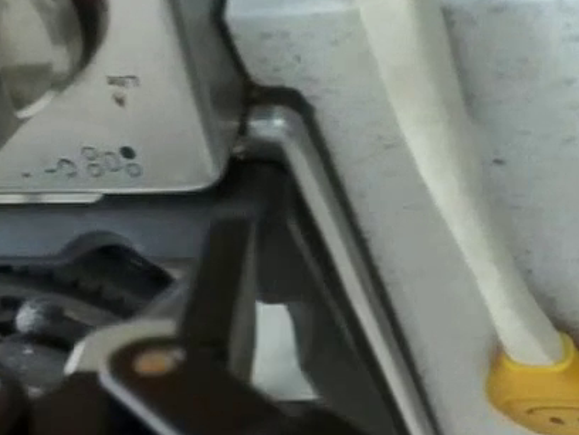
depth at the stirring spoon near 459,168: 28.8 cm
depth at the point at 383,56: 26.0 cm
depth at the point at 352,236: 34.6 cm
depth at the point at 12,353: 44.8 cm
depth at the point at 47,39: 25.1 cm
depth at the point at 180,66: 26.5 cm
